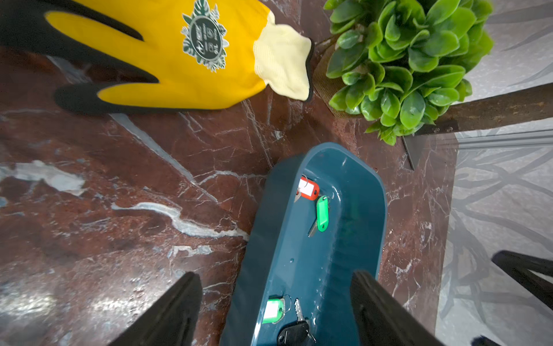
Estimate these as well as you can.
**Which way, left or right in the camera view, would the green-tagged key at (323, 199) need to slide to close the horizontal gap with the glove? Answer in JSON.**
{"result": "left"}

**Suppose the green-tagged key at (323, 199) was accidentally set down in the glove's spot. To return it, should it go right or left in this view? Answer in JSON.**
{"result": "right"}

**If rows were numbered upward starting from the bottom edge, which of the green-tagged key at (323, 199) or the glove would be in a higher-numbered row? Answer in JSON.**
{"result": "the glove"}

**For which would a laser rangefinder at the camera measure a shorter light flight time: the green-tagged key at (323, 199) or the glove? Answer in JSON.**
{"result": "the glove"}

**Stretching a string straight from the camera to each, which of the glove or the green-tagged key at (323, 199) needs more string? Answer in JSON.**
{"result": "the green-tagged key"}

